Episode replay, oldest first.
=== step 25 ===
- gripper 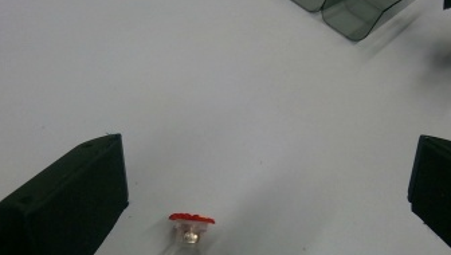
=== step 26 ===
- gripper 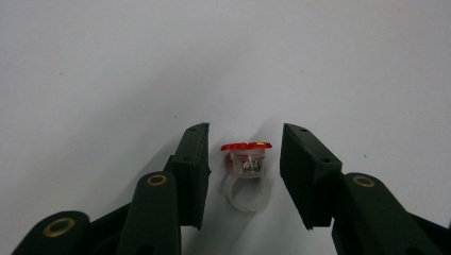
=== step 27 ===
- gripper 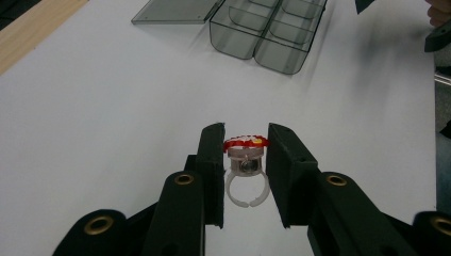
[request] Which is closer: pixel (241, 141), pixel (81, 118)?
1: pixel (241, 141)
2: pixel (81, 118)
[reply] 1
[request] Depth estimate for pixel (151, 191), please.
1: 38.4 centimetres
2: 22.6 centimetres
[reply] 2
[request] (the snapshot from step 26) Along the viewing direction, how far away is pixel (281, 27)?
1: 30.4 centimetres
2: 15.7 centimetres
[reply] 2
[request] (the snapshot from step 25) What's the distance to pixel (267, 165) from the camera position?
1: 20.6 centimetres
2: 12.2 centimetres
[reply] 1
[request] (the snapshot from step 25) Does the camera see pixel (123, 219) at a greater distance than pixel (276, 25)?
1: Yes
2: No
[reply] 2
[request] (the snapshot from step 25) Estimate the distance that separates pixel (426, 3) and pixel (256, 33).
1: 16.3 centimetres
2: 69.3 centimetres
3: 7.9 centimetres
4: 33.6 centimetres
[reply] 4
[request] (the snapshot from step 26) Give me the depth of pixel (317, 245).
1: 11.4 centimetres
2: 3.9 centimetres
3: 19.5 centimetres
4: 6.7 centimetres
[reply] 1
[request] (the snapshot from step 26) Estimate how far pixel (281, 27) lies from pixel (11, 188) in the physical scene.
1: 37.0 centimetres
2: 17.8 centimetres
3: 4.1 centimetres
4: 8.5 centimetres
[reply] 2
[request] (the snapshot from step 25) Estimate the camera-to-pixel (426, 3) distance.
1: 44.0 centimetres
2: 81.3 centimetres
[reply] 1
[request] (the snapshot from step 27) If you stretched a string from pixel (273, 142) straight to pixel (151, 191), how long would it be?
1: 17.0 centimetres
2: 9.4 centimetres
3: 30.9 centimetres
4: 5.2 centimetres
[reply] 1
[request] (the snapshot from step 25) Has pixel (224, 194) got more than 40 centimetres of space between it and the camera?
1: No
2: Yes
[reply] 1
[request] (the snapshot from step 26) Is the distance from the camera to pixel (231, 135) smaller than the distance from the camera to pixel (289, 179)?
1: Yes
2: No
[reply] 2
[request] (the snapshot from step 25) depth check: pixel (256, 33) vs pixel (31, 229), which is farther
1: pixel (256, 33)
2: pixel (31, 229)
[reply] 1
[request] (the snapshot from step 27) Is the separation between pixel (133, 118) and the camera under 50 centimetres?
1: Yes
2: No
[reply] 1
